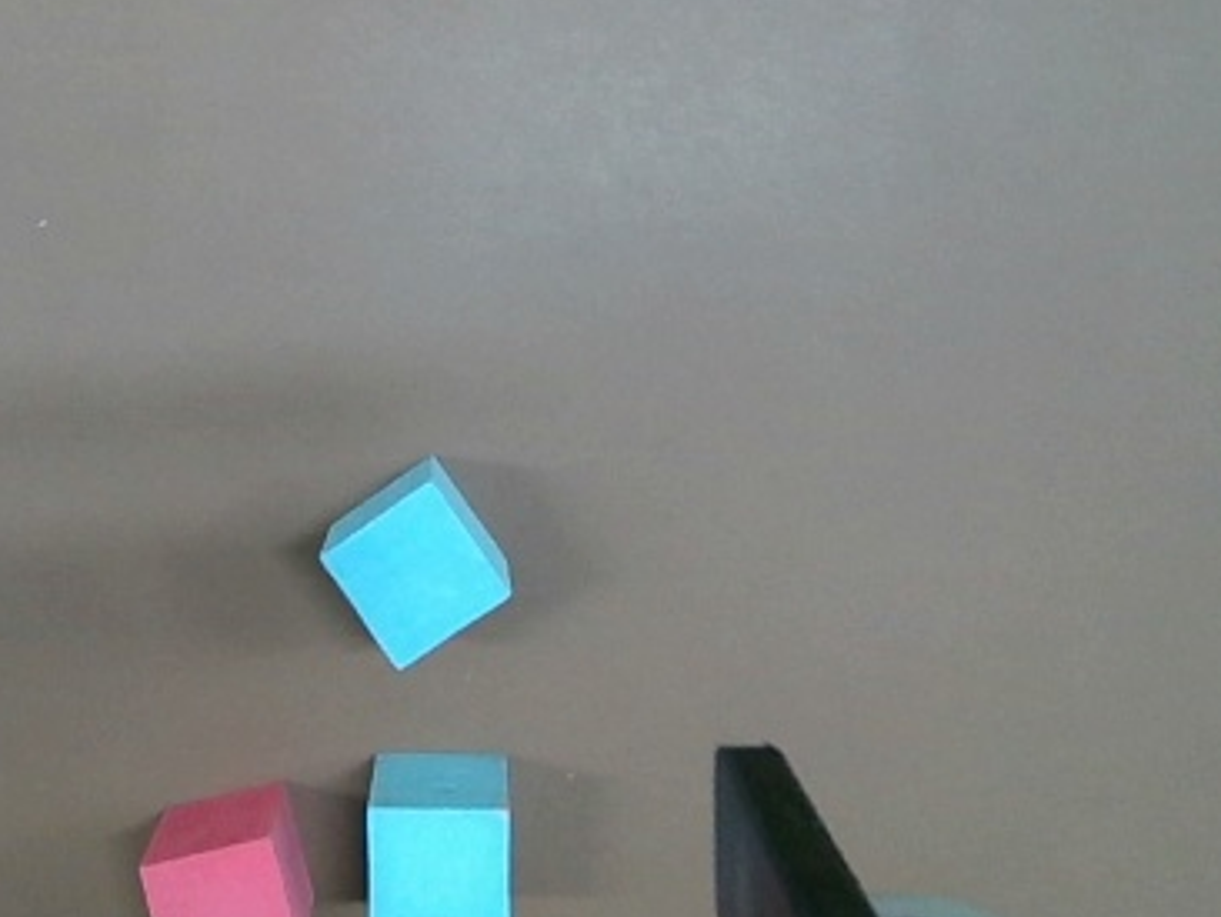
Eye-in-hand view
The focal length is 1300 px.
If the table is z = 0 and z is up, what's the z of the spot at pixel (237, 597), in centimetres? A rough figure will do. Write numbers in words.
Zero centimetres.
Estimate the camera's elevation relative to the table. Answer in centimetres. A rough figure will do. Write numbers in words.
Fifty-nine centimetres.
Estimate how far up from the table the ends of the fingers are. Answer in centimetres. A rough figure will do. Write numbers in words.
Forty-four centimetres.
